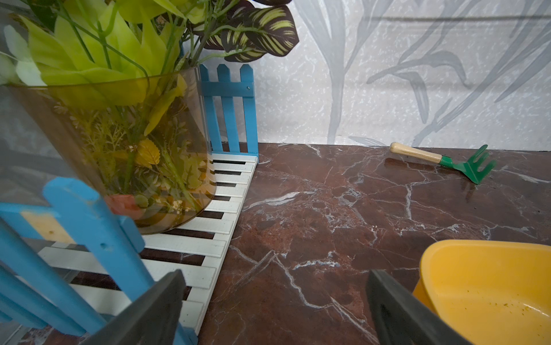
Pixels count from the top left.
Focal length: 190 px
The distance separating the yellow tray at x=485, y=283 from the fingertips is twenty-three centimetres.
